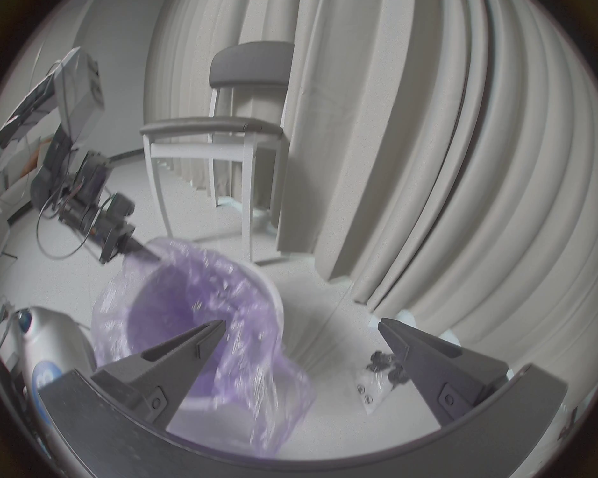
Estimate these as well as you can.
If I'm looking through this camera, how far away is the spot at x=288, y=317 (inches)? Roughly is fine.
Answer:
Approximately 18 inches.
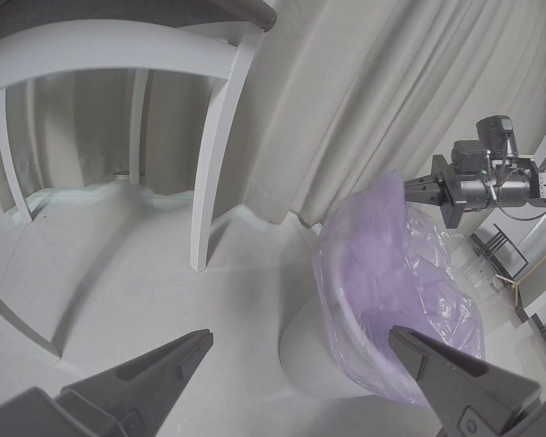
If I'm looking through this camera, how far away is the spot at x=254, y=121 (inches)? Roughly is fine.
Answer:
Approximately 16 inches.
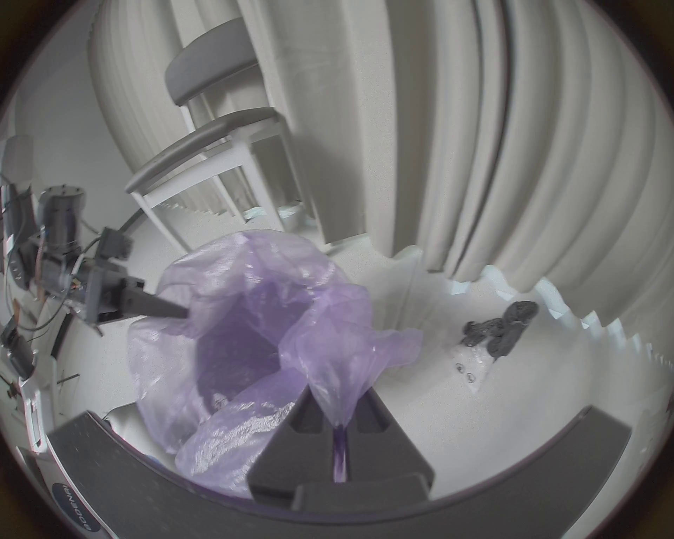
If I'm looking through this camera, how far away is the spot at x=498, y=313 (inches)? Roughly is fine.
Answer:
Approximately 15 inches.
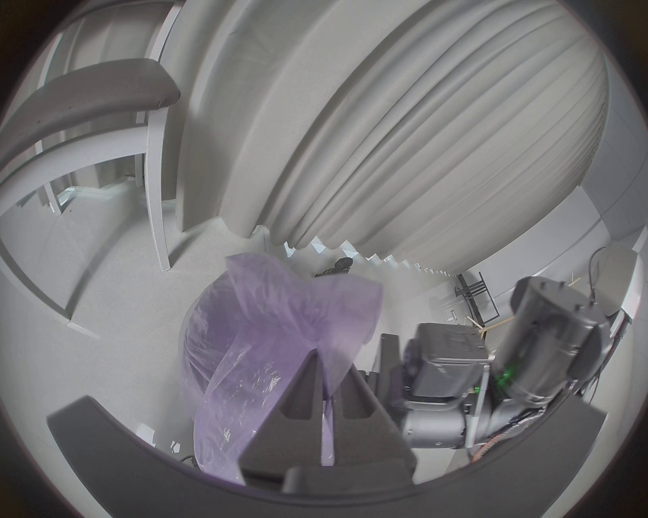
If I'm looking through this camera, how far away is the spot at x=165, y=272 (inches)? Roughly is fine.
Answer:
Approximately 15 inches.
